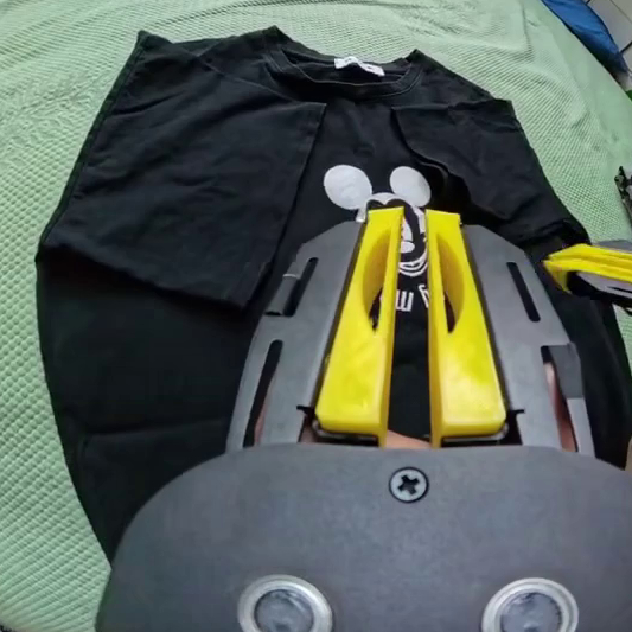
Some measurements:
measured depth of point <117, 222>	22.1 cm
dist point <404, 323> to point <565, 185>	32.0 cm
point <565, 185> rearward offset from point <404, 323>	7.2 cm
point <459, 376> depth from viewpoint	7.1 cm
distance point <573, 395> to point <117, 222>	27.0 cm
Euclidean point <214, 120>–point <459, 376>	28.1 cm
